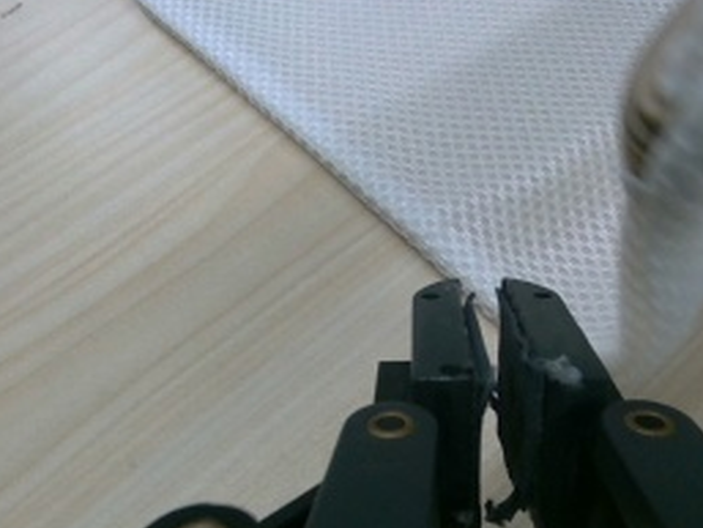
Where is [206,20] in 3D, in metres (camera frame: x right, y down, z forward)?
(-0.050, -0.086, 0.220)

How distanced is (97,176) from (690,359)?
0.181m

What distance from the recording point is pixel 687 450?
0.058 metres

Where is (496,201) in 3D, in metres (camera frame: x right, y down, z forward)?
(0.042, -0.018, 0.169)

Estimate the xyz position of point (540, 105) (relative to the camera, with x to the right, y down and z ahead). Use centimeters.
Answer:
(6.0, -5.0, 18.2)

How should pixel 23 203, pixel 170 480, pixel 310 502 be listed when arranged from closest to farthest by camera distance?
pixel 310 502 < pixel 170 480 < pixel 23 203

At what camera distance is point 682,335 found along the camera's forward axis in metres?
0.140

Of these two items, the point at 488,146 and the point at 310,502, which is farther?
the point at 488,146

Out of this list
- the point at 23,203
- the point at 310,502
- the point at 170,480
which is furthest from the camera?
the point at 23,203

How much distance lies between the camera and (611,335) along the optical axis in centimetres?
14.5

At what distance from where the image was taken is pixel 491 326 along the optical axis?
6.05 inches

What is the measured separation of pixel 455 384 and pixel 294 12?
17.8 cm

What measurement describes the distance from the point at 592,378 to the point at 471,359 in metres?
0.017

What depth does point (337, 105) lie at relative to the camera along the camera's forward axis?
194mm

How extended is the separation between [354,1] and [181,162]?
0.084m

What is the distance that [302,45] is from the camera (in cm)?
20.8

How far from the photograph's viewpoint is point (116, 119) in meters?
0.207

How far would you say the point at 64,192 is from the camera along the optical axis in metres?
0.196

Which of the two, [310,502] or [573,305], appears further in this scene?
[573,305]

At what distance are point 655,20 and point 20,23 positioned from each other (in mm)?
226

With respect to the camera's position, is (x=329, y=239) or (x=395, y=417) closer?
(x=395, y=417)

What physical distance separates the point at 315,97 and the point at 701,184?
0.121 metres

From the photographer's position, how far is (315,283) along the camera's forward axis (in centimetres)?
16.8
